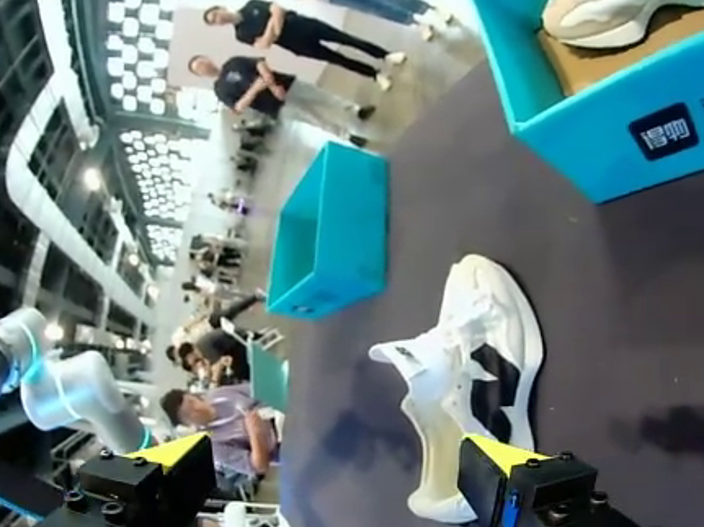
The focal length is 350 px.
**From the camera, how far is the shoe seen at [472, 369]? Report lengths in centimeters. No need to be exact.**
30 cm

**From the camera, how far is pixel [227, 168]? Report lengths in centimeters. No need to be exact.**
669 cm

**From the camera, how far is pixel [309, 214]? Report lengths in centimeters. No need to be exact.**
98 cm

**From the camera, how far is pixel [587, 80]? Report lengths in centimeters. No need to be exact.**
29 cm

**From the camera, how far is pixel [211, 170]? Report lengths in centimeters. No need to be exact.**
657 cm

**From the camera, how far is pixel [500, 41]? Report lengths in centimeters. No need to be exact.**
28 cm

